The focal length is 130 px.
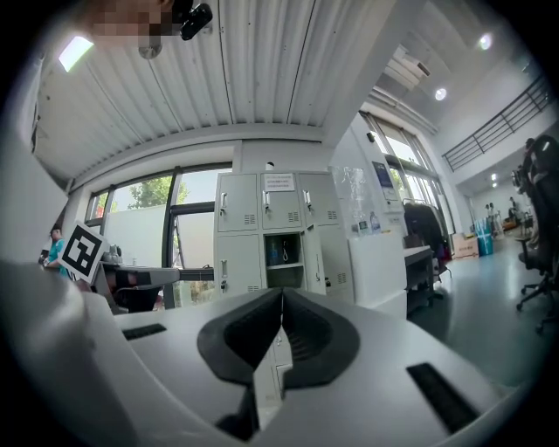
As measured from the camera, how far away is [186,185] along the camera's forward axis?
1.644m

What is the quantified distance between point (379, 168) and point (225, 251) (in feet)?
7.826

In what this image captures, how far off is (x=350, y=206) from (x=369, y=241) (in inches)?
12.25

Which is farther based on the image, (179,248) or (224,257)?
(179,248)

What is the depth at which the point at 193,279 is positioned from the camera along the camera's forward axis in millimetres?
1315

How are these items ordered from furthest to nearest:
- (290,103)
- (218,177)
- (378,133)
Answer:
(378,133) → (290,103) → (218,177)

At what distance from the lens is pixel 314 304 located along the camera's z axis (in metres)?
0.070

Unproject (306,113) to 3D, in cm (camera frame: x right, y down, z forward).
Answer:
(32.2, -145.0, 143.4)

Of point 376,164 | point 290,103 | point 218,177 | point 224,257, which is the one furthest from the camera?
point 376,164

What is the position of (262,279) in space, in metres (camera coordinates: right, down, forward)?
(-0.117, 0.343, 0.758)

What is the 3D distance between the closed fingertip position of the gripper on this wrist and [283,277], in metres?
1.095

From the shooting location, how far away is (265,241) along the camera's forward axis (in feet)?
3.094

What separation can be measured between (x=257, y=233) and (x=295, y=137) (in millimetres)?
1491

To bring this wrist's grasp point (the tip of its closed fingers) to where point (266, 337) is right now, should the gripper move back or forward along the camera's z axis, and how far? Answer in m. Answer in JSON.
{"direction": "back", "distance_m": 0.032}

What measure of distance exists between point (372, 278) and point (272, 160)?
1566mm

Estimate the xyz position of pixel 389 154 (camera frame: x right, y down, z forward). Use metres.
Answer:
(2.441, -1.579, 2.301)

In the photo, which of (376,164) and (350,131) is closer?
(376,164)

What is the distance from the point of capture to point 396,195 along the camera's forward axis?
162.9 cm

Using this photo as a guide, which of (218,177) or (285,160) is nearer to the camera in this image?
(218,177)

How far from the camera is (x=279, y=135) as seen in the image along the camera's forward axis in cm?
154.8

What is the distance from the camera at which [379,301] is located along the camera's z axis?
0.724 meters

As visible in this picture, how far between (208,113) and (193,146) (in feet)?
1.535

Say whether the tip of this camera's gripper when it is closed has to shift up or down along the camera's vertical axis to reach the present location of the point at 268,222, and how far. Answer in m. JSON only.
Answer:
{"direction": "up", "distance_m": 0.061}

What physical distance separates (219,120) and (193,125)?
1.225ft

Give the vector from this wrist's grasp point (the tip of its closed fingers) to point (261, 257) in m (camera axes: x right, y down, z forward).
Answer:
(-0.118, 0.156, 0.686)

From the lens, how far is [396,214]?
61.49 inches

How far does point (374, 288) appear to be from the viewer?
0.746 meters
